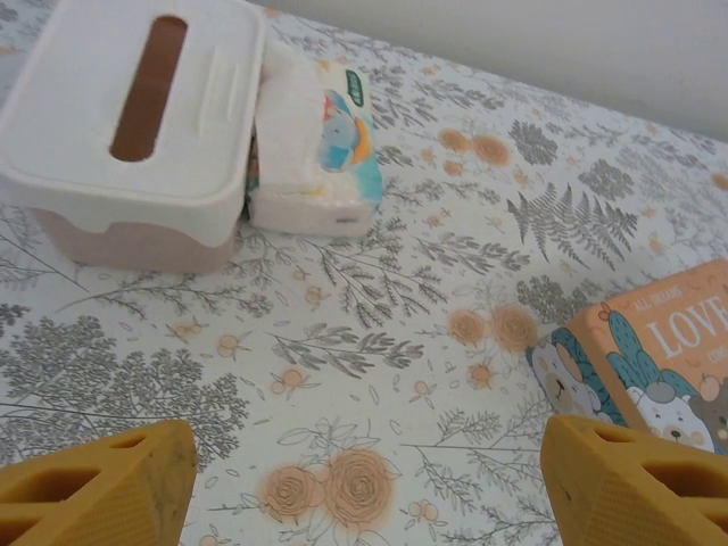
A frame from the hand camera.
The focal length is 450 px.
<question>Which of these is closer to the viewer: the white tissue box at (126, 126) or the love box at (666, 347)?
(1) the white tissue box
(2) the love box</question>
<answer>(1)</answer>
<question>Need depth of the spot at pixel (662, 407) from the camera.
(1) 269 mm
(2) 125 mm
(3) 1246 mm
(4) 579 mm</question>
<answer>(1)</answer>
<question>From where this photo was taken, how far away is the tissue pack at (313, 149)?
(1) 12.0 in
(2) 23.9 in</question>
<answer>(1)</answer>
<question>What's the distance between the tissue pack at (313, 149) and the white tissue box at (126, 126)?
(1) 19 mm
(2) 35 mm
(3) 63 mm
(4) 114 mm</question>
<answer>(4)</answer>
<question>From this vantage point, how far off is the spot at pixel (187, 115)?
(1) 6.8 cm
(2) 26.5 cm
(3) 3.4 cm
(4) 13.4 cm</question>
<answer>(2)</answer>
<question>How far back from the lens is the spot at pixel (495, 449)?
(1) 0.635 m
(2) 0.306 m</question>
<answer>(2)</answer>
